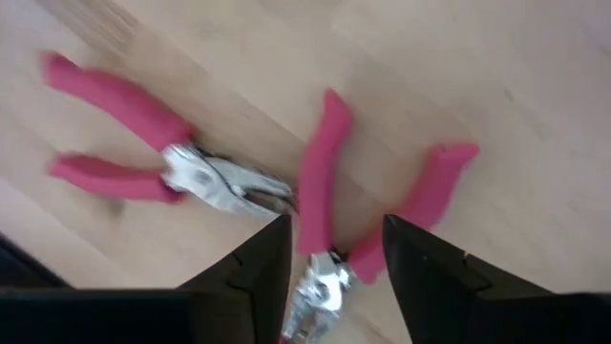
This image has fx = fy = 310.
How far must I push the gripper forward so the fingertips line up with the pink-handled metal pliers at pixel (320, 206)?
Approx. 35 millimeters
